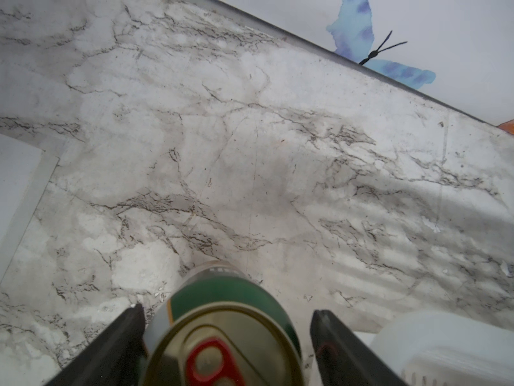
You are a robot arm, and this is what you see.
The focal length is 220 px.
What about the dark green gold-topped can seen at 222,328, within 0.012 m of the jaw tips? No
